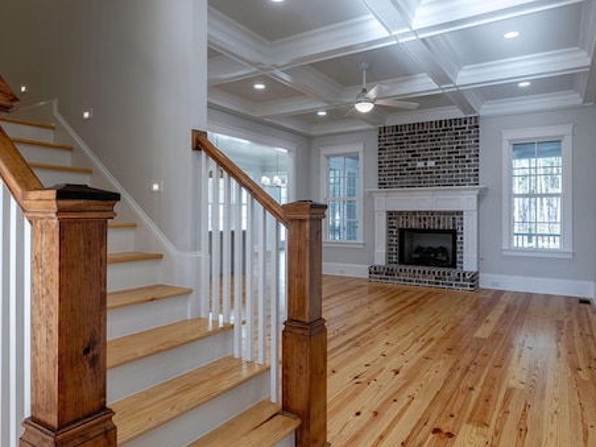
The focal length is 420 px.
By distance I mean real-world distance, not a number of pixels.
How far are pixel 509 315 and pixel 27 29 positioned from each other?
19.3 ft

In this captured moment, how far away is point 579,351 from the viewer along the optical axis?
377cm

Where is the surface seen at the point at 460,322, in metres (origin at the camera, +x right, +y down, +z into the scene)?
(1.84, 1.11, 4.74)

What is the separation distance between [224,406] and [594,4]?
422 centimetres

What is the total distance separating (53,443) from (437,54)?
184 inches

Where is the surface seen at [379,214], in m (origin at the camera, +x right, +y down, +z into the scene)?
(1.48, -0.18, 7.64)

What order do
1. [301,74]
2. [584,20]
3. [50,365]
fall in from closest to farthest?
[50,365] → [584,20] → [301,74]

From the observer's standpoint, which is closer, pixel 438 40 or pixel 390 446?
pixel 390 446

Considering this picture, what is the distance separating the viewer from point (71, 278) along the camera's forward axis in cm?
110

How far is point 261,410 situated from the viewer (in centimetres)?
215

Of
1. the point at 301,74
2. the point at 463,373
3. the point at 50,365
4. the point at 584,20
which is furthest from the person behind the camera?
the point at 301,74

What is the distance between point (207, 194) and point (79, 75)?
5.62 feet

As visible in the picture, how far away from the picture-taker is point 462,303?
18.6ft

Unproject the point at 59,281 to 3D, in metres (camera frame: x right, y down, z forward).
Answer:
(-0.61, 0.15, 1.09)

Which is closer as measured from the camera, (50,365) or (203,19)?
(50,365)

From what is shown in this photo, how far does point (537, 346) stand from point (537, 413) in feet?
4.85

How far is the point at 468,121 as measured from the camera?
689 cm

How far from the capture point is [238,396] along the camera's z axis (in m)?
2.10

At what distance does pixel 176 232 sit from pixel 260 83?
3701mm

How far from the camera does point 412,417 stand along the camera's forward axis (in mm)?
2580

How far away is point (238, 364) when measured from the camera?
227 cm

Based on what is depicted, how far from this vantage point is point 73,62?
133 inches
